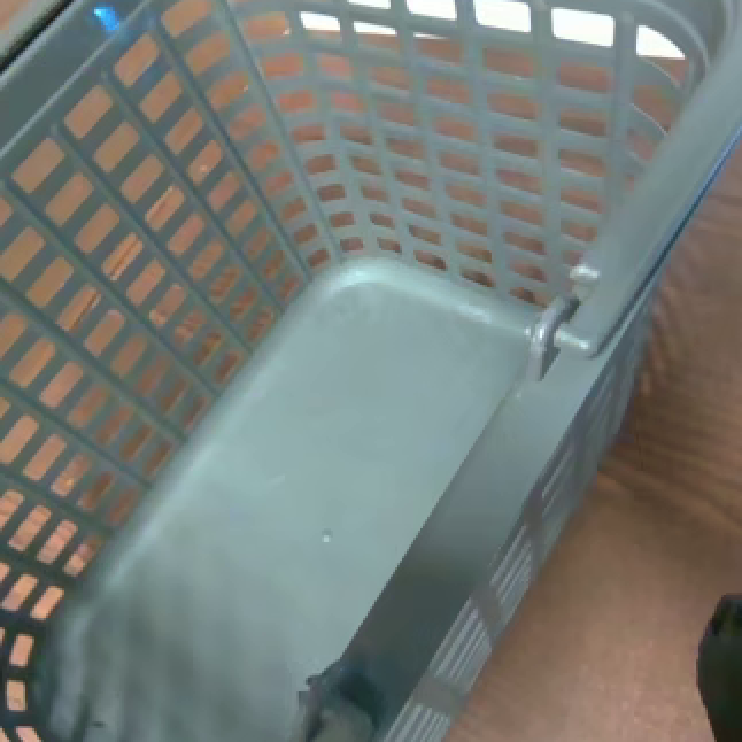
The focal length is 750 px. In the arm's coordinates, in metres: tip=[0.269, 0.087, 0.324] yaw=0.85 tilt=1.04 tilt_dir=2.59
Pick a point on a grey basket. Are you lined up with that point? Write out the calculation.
Grey basket: at (168, 391)
Spot straight below the gripper: (428, 703)
Gap right in the image ≈ -0.189 m
Gap up in the image ≈ 0.212 m
Image right, in the arm's axes = (cos(yaw), sin(yaw)) = (cos(0.85), sin(0.85)) = (0.660, 0.751)
Image up, in the arm's axes = (-sin(yaw), cos(yaw)) = (-0.751, 0.660)
Move = gap right × image right + gap up × image up = -0.189 × (0.660, 0.751) + 0.212 × (-0.751, 0.660) = (-0.284, -0.002) m
Target = tip + move = (0.269, 0.087) + (-0.284, -0.002) = (-0.015, 0.085) m
Distance to move = √((-0.284)² + (-0.002)²) = 0.284 m
Lined up (within 0.02 m)? 0.284 ≥ 0.02, so no
